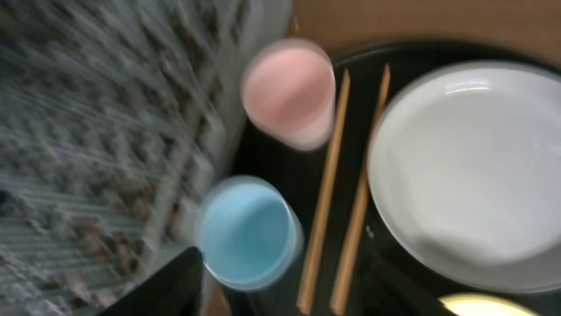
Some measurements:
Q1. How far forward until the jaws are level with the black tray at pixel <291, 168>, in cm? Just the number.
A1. 20.0

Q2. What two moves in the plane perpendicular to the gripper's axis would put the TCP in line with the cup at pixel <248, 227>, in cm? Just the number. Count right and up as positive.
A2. -2.6, -8.4

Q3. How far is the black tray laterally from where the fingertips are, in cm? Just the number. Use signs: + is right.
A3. 1.3

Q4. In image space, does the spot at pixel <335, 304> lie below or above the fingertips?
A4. below

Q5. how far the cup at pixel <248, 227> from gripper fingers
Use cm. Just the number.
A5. 15.1

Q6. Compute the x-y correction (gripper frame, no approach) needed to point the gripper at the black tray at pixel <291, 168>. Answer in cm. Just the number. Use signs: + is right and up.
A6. 1.3, -6.5

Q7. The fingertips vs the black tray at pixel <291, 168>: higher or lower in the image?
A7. lower

